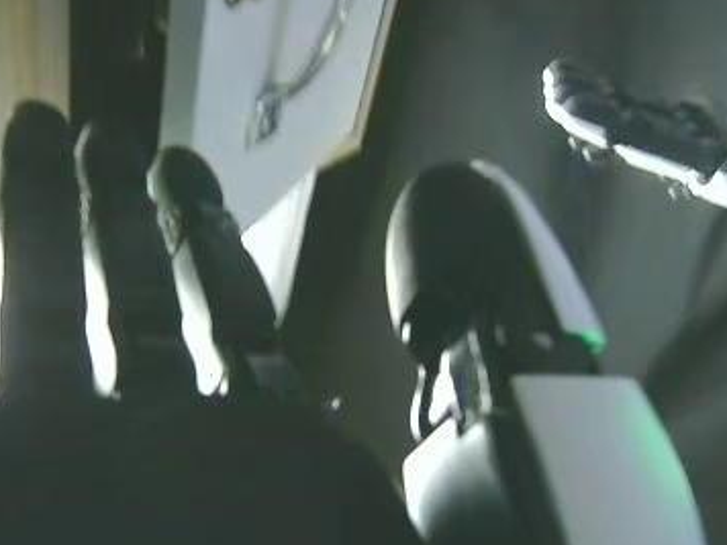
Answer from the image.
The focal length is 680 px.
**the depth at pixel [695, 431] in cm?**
102.5 centimeters.

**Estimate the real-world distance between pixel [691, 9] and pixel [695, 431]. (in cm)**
57.3 centimeters.

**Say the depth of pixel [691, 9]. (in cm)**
81.5 centimeters.

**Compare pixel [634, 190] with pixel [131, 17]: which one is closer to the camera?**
Pixel [131, 17].

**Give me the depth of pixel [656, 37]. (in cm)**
83.7 centimeters.

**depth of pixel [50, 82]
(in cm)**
22.1 centimeters.

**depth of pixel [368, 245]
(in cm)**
106.0 centimeters.

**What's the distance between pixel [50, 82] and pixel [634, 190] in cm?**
83.7 centimeters.

